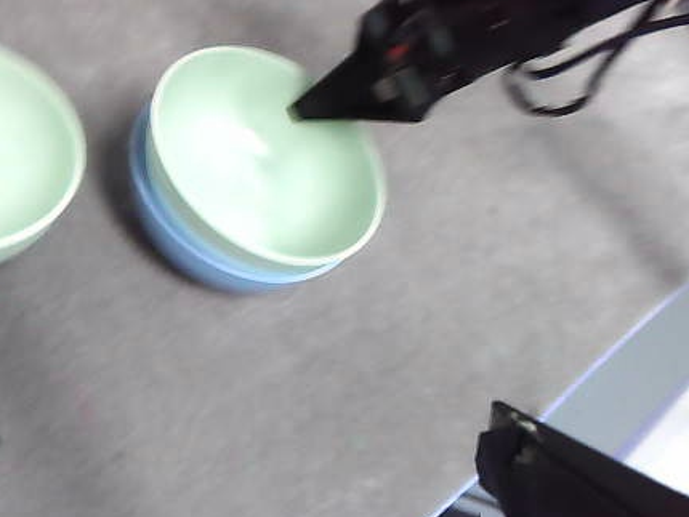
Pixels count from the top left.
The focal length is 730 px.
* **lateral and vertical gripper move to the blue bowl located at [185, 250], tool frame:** left: 1 inch, then down: 2 inches
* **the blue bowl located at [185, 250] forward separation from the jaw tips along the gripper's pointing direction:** 10 inches
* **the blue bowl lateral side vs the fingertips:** left
